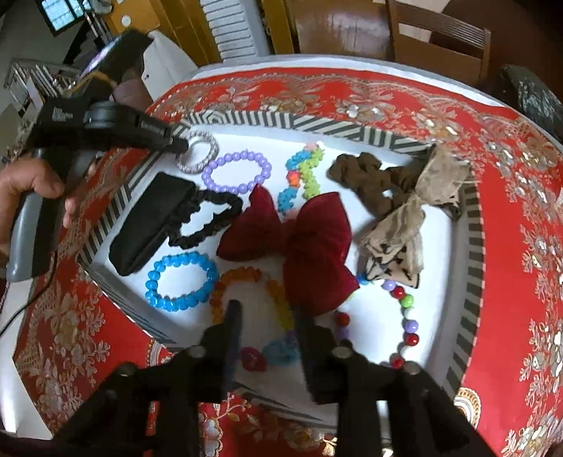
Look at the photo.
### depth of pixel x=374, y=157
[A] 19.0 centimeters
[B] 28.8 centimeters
[A] 19.0 centimeters

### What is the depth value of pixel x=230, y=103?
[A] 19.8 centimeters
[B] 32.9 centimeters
[B] 32.9 centimeters

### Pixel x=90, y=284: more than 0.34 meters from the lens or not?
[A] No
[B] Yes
[A] No

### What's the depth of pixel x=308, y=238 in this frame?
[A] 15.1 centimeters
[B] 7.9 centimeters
[A] 15.1 centimeters

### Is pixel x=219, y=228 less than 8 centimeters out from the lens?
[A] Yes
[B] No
[B] No

